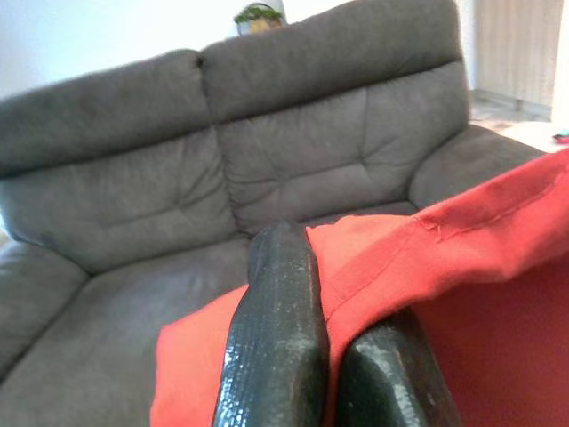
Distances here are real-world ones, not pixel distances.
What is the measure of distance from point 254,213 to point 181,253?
8.48 inches

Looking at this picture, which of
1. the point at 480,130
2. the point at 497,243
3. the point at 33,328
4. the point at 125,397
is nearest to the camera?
the point at 497,243

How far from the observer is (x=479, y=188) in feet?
0.213

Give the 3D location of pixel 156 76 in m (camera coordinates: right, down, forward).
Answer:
(-0.327, -0.339, 0.903)

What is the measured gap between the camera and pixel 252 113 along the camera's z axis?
93.7 centimetres

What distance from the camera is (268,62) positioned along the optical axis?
0.890 m

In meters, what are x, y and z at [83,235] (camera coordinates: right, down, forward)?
(-0.539, 0.061, 0.949)

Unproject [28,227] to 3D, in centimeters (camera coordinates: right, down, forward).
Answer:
(-68.9, 4.1, 95.8)

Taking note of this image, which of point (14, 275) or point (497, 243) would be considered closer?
point (497, 243)

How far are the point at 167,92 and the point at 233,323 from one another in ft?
3.122

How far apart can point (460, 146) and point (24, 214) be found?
113.8 cm

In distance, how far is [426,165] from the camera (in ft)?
2.961

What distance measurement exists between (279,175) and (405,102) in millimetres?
369

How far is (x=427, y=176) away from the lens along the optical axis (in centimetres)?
87.8

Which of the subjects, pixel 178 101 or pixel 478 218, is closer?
pixel 478 218

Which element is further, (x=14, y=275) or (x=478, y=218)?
(x=14, y=275)

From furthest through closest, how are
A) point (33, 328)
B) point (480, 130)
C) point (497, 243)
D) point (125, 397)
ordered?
1. point (480, 130)
2. point (33, 328)
3. point (125, 397)
4. point (497, 243)

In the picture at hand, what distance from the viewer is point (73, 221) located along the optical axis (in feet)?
3.105

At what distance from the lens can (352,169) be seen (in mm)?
933

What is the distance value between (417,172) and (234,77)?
1.706 feet

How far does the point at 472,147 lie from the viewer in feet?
2.815

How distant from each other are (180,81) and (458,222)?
95.7 cm

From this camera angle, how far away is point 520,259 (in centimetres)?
6.0
